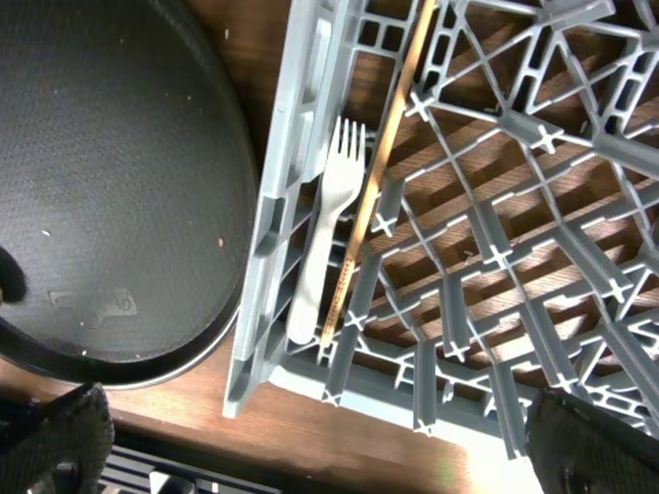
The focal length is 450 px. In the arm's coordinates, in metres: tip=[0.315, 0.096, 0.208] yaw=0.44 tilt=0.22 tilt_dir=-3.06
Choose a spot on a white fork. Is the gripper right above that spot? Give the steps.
White fork: pixel (343, 170)
Spot straight below the gripper: (377, 221)
Error right in the image ≈ -0.025 m
Error up in the image ≈ 0.015 m
Image right, in the arm's axes = (cos(yaw), sin(yaw)) = (cos(0.44), sin(0.44)) = (0.905, 0.426)
Image up, in the arm's axes = (-sin(yaw), cos(yaw)) = (-0.426, 0.905)
Move = error right × image right + error up × image up = -0.025 × (0.905, 0.426) + 0.015 × (-0.426, 0.905) = (-0.029, 0.003) m
Goal = tip + move = (0.315, 0.096) + (-0.029, 0.003) = (0.286, 0.099) m
Length of the move = √((-0.029)² + 0.003²) = 0.029 m
Lined up (within 0.02 m)? 0.029 ≥ 0.02, so no
